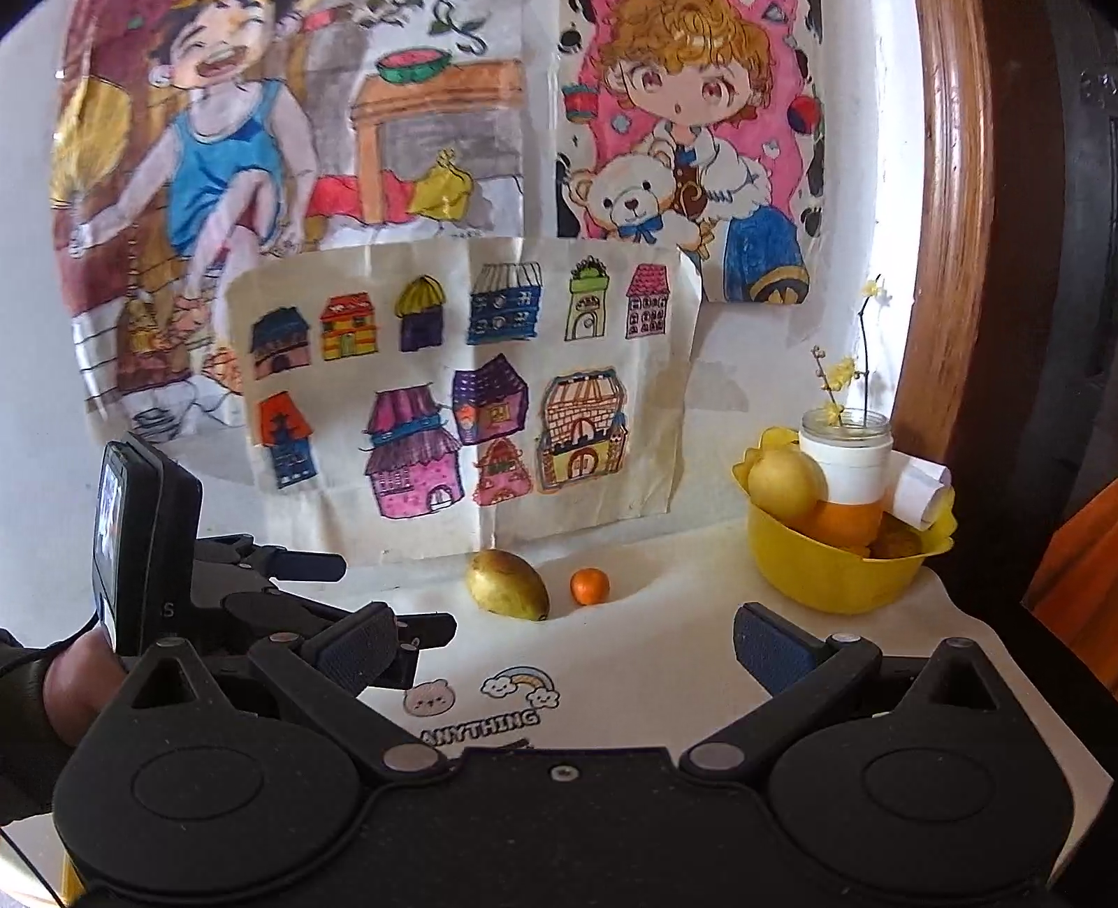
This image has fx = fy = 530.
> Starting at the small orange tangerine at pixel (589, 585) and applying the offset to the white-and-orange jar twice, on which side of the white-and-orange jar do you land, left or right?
Right.
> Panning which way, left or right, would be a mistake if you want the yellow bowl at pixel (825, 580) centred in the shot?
Left.
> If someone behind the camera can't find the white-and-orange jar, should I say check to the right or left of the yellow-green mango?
Right.
